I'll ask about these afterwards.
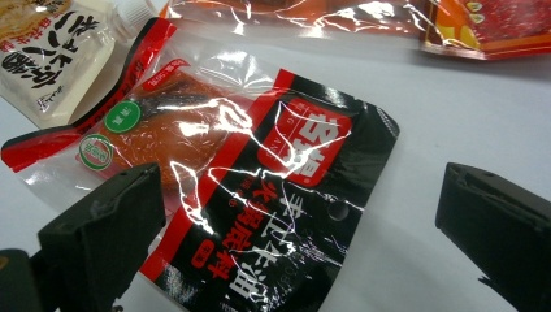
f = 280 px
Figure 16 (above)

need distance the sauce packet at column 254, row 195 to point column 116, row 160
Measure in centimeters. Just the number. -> 6.4
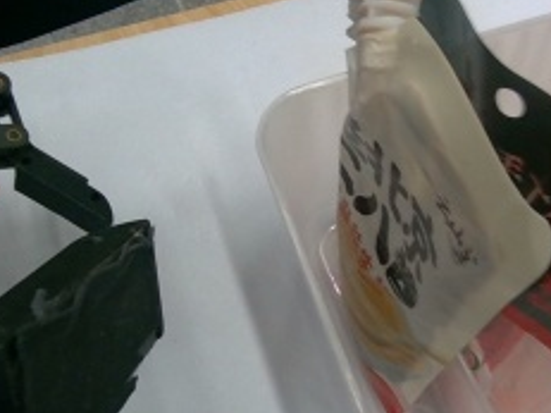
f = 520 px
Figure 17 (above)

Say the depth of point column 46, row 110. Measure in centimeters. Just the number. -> 33.7
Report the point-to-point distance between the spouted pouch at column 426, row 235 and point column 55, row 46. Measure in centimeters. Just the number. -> 34.3
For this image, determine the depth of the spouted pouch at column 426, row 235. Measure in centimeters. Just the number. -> 11.8
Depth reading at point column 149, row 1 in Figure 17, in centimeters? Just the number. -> 122.4
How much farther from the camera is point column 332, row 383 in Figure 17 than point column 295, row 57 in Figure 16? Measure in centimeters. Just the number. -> 5.5
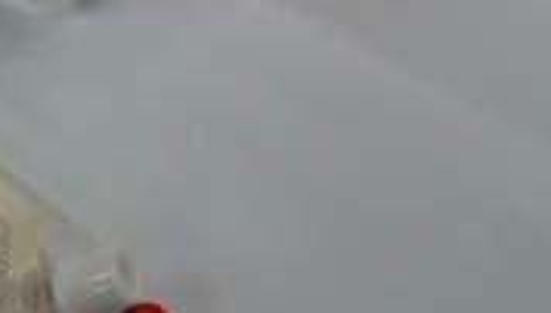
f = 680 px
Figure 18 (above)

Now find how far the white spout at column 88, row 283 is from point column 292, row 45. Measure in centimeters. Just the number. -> 13.0
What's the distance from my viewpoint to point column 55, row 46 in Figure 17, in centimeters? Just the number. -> 38.3
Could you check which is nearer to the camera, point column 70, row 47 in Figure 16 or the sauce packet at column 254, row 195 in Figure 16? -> sauce packet at column 254, row 195 in Figure 16
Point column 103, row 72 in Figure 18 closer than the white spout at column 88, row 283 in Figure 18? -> Nope.
